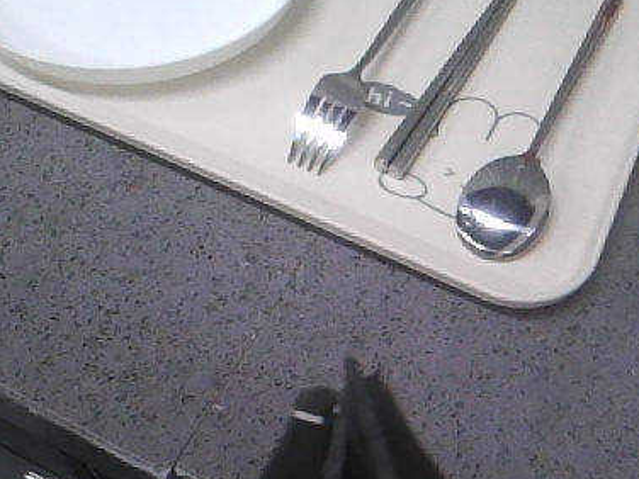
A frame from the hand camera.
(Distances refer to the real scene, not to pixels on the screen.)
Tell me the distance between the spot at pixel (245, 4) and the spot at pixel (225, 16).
1.3 cm

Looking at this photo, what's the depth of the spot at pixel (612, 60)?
40.4 cm

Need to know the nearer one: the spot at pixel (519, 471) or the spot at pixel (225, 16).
the spot at pixel (519, 471)

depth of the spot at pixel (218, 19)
40.9 cm

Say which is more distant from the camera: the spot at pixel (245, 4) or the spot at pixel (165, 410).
the spot at pixel (245, 4)

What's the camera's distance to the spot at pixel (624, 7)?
42.4 cm

